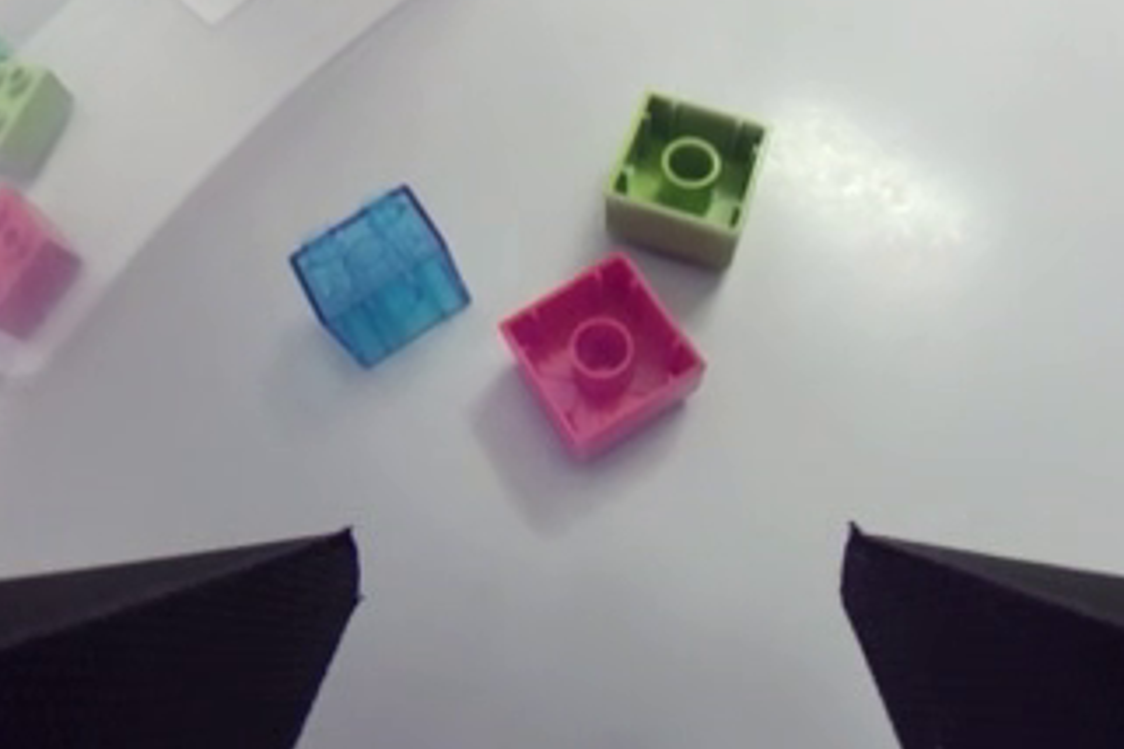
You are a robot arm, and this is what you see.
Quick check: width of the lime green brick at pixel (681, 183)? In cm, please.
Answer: My estimate is 3.1 cm.
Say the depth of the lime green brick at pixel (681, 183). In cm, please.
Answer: The camera is 17.7 cm from the lime green brick at pixel (681, 183).
